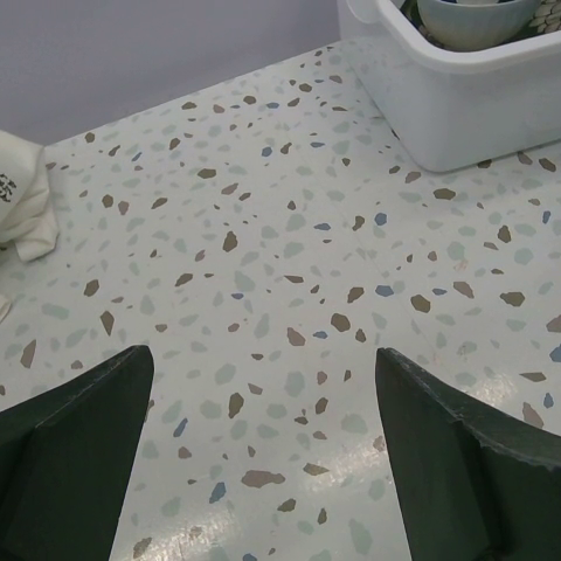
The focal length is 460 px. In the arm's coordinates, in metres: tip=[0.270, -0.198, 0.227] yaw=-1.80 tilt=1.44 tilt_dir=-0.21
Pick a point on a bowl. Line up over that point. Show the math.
Bowl: pixel (471, 26)
Spot straight below the gripper: (311, 485)
Gap right in the picture: about 0.173 m
Gap up in the picture: about 0.380 m
Picture right, in the arm's axes = (cos(yaw), sin(yaw)) = (cos(-1.80), sin(-1.80)) = (-0.227, -0.974)
Picture up, in the arm's axes = (-sin(yaw), cos(yaw)) = (0.974, -0.227)
Move = gap right * picture right + gap up * picture up = 0.173 * (-0.227, -0.974) + 0.380 * (0.974, -0.227) = (0.331, -0.255) m
New position = tip + move = (0.270, -0.198) + (0.331, -0.255) = (0.601, -0.453) m
Length of the move = sqrt(0.331^2 + (-0.255)^2) = 0.418 m
Lined up before moving (within 0.02 m)? 0.418 >= 0.02, so no
